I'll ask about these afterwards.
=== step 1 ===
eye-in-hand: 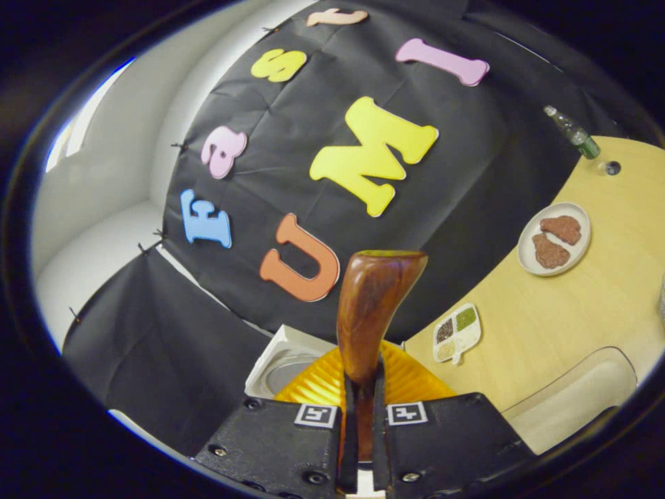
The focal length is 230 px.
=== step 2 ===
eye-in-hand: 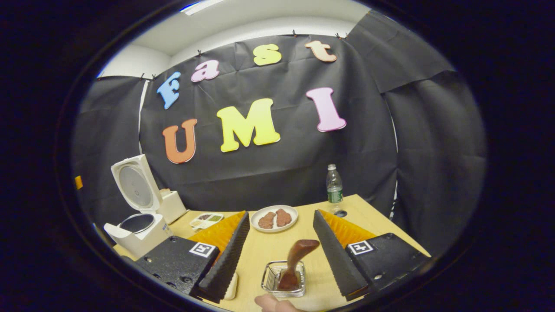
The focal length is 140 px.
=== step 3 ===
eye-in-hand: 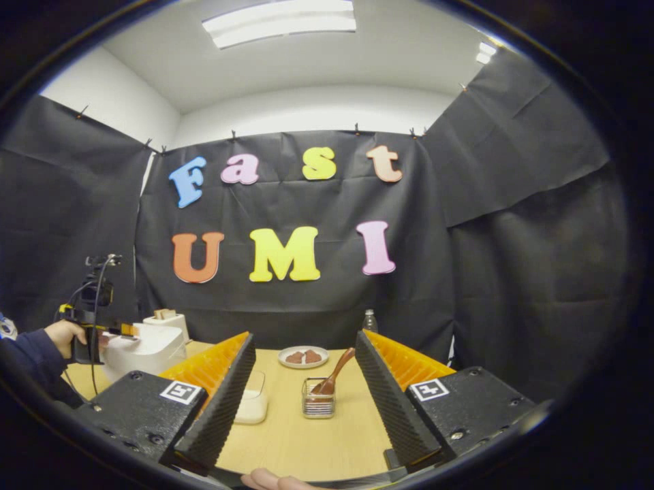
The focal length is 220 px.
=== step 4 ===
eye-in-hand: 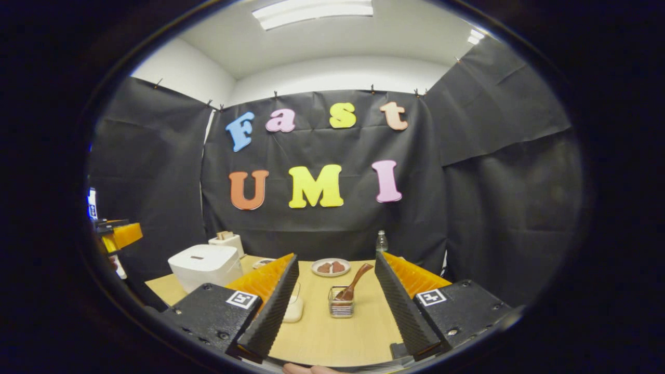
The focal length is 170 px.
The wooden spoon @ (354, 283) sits 0.41 m from the camera.
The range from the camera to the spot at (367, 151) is 1.05 m.
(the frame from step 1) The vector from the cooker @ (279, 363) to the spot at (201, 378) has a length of 0.71 m.
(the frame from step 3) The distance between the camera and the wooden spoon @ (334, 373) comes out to 0.41 m.
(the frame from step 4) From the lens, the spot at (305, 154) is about 1.08 m away.
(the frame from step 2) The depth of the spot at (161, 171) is 0.74 m.
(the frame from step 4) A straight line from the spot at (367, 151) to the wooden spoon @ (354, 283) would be 0.89 m long.
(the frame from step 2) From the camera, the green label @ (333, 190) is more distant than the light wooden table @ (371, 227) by 0.15 m.
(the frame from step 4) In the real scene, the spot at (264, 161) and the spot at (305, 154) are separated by 0.29 m, point to point.
